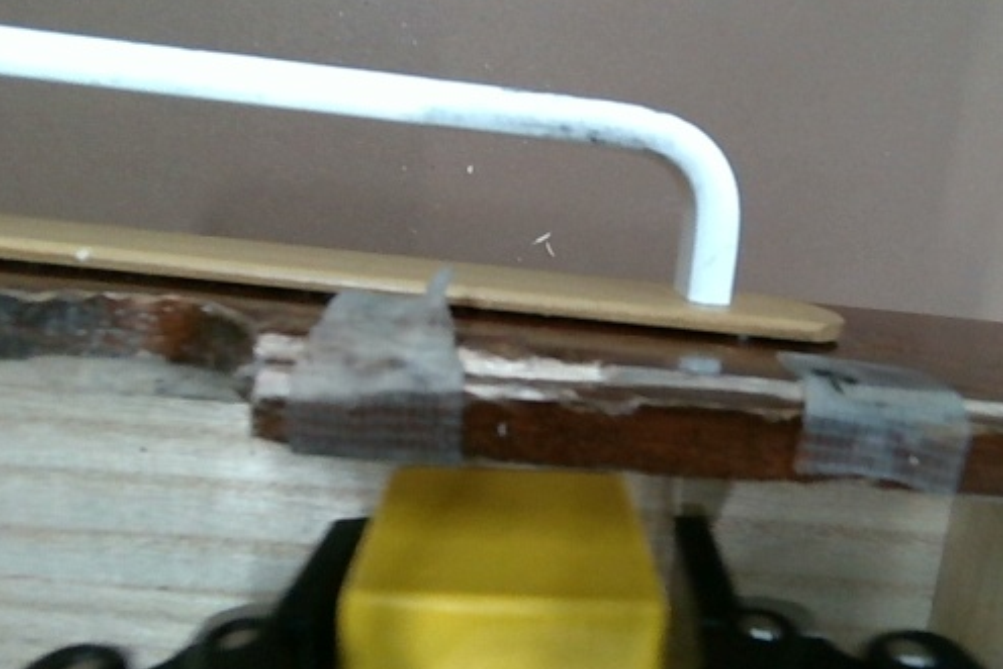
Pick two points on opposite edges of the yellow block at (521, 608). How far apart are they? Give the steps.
Physical span ≈ 4.9 cm
Opposite edges: (340, 608), (666, 608)
Span in the image = 666 - 340 = 326 px
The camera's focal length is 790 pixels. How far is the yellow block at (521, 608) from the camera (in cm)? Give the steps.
Distance = focal length · physical span / span in the image = 790 · 4.9 / 326 = 11.9 cm
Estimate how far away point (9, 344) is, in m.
0.10
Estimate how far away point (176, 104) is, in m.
0.26
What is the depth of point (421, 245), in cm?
27.5
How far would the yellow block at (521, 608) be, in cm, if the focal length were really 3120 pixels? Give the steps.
Distance = focal length · physical span / span in the image = 3120 · 4.9 / 326 = 46.9 cm
